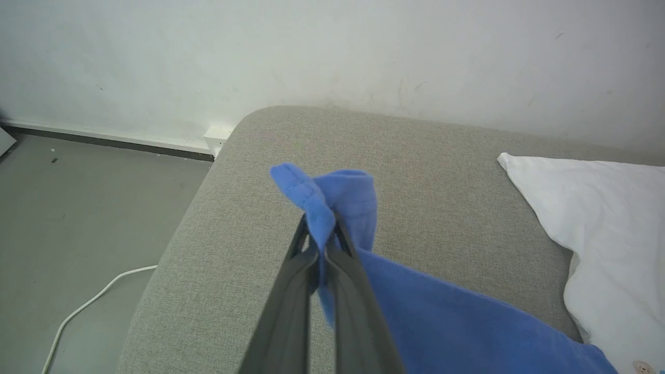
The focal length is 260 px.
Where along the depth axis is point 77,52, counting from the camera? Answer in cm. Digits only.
64.4
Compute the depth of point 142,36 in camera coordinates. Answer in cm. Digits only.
56.7
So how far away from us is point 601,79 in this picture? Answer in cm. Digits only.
42.5
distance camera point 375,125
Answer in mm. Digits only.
492
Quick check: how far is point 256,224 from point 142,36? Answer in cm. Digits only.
55.2
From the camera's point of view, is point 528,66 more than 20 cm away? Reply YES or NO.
YES.
